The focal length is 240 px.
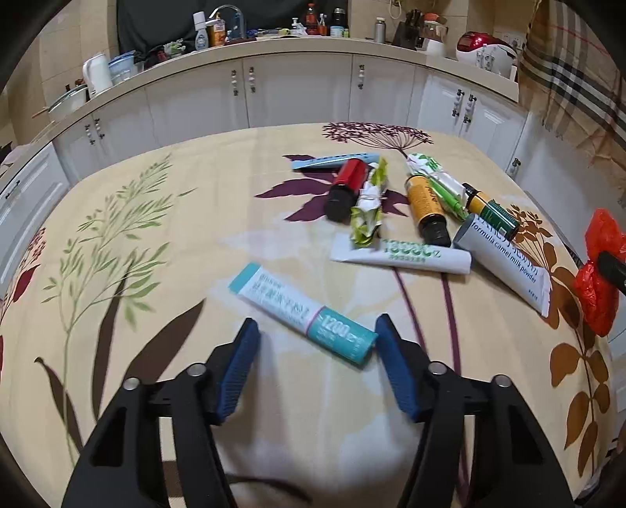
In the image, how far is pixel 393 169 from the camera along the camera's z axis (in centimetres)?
23.3

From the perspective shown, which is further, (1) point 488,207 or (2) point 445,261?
(1) point 488,207

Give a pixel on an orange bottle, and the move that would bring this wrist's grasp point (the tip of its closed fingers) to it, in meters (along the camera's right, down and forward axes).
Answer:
[424, 203], offset (0.082, -0.079, 0.035)

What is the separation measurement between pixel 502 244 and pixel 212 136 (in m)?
0.381

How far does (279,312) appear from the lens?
125mm

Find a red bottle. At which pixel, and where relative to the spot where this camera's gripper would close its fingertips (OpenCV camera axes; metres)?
(348,187), offset (0.024, -0.090, 0.040)

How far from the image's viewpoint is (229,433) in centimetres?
8.8

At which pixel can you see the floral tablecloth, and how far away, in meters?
(156,273), 0.144 meters

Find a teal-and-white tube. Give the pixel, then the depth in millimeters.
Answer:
(301, 312), 121 millimeters

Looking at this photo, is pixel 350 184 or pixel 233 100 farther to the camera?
pixel 233 100

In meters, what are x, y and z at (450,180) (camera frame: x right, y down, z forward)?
(0.120, -0.073, 0.183)

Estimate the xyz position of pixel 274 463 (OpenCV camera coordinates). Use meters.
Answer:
(-0.019, 0.092, 0.080)

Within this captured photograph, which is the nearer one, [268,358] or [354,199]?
[268,358]

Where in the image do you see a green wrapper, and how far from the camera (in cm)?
[368, 215], 14.9 cm

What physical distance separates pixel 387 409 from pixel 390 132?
33.9cm

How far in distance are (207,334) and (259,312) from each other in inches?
1.28

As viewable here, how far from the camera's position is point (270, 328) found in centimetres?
12.5

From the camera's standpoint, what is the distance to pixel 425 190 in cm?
17.1

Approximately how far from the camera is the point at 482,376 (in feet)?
0.337

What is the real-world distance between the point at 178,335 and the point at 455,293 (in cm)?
17.4

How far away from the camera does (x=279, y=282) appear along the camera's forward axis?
13.8 cm

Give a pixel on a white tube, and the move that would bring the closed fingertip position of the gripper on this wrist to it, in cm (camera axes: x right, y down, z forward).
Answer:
(403,257), offset (5.6, -3.8, 1.6)

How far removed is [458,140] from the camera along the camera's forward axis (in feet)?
1.030
